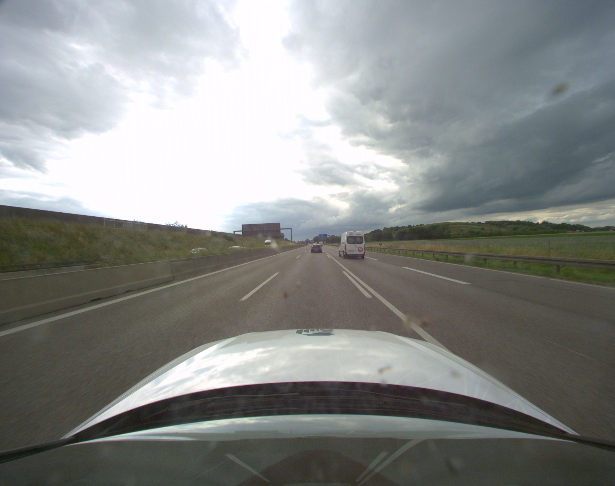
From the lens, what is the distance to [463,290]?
23.2 feet

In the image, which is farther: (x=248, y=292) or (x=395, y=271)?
(x=395, y=271)

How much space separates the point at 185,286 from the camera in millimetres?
8690

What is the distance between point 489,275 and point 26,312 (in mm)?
14683

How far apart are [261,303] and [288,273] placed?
5.94 metres

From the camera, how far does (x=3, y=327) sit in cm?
445

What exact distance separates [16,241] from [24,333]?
113 feet

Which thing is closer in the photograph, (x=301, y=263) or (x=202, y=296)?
(x=202, y=296)

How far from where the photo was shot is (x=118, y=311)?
5475 millimetres

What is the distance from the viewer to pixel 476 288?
7194mm

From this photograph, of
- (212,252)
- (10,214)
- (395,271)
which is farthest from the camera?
(10,214)

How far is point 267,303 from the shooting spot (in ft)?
19.2

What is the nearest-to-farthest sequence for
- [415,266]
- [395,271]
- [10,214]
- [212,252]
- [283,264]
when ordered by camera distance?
1. [395,271]
2. [415,266]
3. [212,252]
4. [283,264]
5. [10,214]

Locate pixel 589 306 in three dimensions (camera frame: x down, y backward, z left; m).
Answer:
(1.42, -5.07, -6.11)

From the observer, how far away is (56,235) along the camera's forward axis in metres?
31.1

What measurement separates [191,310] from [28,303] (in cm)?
348

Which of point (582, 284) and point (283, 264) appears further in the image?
point (283, 264)

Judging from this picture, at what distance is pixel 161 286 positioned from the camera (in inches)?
344

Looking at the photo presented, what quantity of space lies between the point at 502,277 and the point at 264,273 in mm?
10699

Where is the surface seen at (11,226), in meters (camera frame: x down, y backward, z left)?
(-1.80, -27.55, 35.89)

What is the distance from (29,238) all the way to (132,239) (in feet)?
55.6

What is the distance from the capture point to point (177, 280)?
10341 millimetres

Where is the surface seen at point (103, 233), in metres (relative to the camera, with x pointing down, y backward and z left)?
(-1.32, -38.64, 35.00)
